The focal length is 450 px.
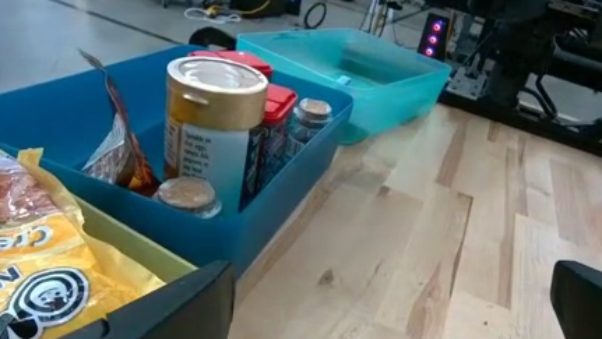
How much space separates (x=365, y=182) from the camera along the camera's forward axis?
43.5cm

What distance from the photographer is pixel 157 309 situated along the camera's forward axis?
7.9cm

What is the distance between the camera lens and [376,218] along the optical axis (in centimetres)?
38.0

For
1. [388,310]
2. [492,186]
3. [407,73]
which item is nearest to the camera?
[388,310]

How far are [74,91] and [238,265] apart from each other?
200 mm

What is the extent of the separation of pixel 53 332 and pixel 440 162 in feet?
1.413

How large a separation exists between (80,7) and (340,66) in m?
4.072

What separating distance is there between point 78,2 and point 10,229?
4715 mm

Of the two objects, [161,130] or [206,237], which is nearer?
[206,237]

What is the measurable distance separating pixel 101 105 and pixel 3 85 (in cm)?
267.9

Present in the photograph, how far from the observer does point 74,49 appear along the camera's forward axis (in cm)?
328.9

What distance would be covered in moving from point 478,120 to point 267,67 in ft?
1.282

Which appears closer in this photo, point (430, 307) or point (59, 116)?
point (430, 307)

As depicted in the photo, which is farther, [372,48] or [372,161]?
[372,48]

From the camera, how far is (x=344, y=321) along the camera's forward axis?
0.896 ft

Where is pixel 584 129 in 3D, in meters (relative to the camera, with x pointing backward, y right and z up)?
(-0.640, 0.428, 0.063)

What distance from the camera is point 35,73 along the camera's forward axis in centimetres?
285.5

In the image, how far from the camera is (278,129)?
1.136 ft

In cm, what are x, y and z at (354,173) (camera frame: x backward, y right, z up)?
(-44.5, 5.3, -0.4)

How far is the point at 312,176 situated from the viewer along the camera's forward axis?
38.7 cm

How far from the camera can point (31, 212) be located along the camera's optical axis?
7.59 inches

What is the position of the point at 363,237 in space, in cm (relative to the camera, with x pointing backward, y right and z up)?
(-35.3, 5.0, -5.4)

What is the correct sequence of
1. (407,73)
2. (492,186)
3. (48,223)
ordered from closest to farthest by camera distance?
1. (48,223)
2. (492,186)
3. (407,73)
